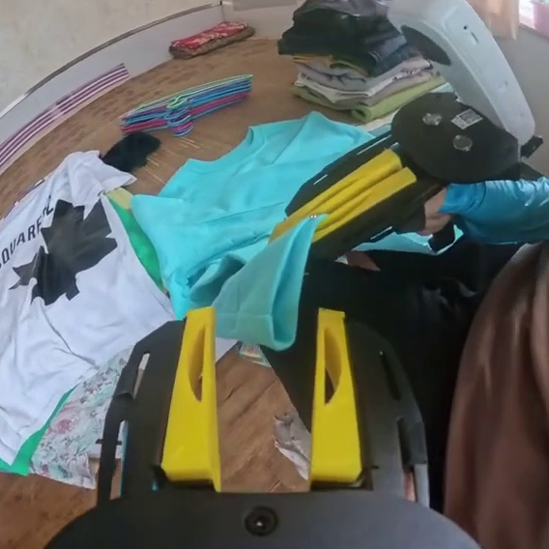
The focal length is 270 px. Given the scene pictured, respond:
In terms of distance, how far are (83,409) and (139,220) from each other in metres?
0.42

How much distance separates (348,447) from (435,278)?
12.29 inches

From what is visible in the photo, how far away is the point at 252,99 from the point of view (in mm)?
900

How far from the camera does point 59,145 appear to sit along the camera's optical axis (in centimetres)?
117.7

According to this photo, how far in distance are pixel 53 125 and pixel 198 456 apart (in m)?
2.45

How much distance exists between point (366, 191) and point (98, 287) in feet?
1.40

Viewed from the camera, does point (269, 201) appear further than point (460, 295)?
Yes

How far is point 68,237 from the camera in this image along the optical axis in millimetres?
479

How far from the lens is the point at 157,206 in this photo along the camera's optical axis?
503mm

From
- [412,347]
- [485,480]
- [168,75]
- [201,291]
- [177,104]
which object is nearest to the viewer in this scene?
[485,480]

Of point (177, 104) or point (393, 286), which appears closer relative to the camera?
point (393, 286)

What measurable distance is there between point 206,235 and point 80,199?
0.37m

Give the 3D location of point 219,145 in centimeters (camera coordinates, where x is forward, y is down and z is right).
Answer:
(69.4, -35.1, -14.5)

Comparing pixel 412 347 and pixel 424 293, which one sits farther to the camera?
pixel 424 293

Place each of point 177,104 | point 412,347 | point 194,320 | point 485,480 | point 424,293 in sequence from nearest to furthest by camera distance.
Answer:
point 194,320 → point 485,480 → point 412,347 → point 424,293 → point 177,104

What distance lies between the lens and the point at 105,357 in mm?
433

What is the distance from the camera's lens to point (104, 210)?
1.657ft

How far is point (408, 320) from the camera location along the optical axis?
0.26 meters

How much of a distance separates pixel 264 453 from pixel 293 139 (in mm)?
926

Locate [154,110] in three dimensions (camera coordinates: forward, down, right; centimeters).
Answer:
(81.0, -57.7, -40.9)

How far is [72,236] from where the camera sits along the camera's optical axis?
47.3cm

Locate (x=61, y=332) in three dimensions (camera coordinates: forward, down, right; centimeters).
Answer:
(38.4, 9.0, -37.4)

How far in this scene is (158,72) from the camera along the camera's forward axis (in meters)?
1.62
